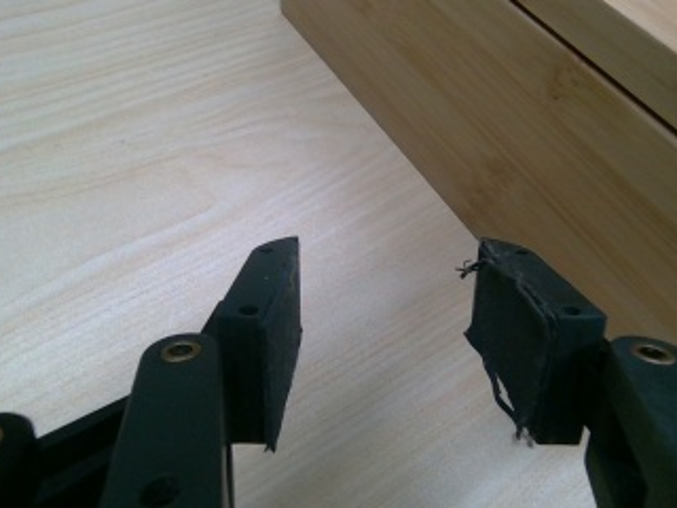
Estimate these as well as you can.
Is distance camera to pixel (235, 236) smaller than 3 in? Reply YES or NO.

NO

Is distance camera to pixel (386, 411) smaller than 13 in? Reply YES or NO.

YES

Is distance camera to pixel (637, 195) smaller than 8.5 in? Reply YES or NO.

YES

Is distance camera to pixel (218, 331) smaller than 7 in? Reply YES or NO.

YES

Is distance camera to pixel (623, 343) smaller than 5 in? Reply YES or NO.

YES

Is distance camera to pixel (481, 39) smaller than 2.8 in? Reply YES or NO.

NO

